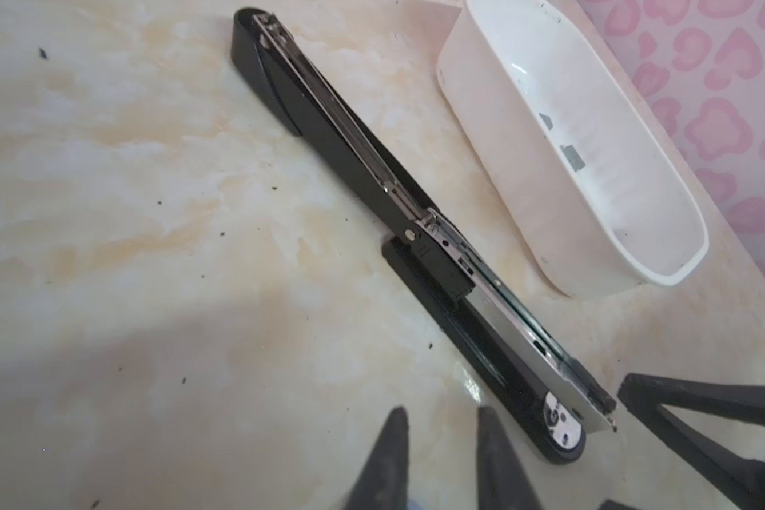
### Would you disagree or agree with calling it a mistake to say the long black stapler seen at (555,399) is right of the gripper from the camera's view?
disagree

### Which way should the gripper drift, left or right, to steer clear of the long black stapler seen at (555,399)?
left

